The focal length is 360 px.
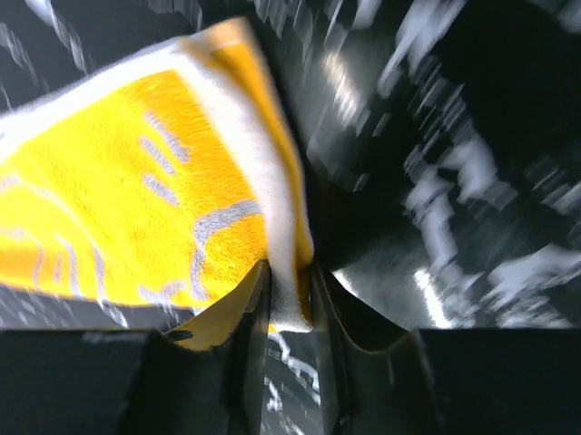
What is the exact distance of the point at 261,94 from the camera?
0.105 meters

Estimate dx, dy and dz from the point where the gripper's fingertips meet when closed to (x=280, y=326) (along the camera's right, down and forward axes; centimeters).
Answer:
(-0.4, 2.5, 0.1)

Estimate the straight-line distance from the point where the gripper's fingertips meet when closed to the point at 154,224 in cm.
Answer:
6.4

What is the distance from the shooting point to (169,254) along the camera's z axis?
0.167m

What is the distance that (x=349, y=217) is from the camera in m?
0.125

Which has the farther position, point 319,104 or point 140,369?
point 319,104

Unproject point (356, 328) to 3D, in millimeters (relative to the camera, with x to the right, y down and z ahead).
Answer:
(14, 23, 77)

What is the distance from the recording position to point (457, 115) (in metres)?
0.089

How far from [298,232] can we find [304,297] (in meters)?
0.029

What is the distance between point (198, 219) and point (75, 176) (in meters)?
0.068

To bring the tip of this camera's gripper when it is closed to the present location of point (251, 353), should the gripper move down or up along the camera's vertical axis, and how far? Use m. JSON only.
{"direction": "down", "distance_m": 0.018}

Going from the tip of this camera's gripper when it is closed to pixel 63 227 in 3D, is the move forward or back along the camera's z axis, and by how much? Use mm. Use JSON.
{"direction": "forward", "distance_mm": 51}

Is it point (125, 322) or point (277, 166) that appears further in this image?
point (125, 322)

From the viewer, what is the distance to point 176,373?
1.80 inches

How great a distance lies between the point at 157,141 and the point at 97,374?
11.1 centimetres

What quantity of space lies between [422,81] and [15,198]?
21.9 cm

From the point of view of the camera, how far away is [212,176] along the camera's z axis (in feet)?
0.418

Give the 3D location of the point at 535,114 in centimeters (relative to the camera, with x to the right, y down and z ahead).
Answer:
(5.6, -2.5, 8.2)

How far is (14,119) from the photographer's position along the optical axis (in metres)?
0.163

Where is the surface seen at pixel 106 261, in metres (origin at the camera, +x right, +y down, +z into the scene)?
(-0.106, 0.023, 0.200)

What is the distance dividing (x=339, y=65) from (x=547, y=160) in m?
0.058

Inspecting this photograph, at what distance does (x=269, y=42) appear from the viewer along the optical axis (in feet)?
0.326

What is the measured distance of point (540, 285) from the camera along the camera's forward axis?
109 mm

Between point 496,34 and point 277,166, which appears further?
point 277,166

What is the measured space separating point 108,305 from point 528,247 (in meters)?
0.302

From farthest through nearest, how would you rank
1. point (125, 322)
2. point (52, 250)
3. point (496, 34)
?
point (125, 322) > point (52, 250) > point (496, 34)

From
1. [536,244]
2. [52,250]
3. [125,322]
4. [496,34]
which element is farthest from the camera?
[125,322]
